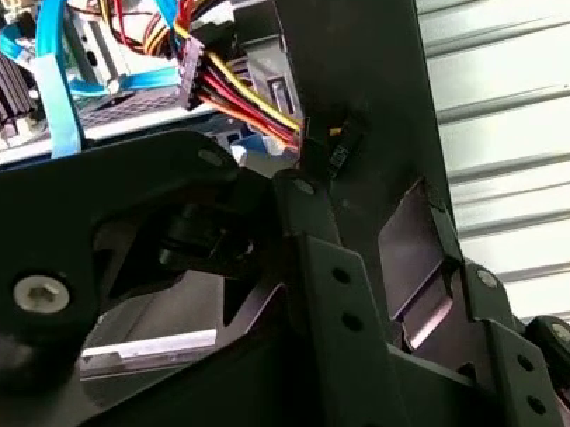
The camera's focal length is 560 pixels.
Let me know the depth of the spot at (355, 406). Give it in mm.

The spot at (355, 406) sits about 70 mm away.

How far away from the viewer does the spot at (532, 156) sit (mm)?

330 mm or so.

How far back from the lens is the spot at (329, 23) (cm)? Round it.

About 15 cm.

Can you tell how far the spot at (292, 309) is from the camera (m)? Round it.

Around 0.09 m.

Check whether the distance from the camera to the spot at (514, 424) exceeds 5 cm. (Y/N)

Y

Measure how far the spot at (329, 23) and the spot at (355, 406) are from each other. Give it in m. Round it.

Somewhere around 0.11 m.

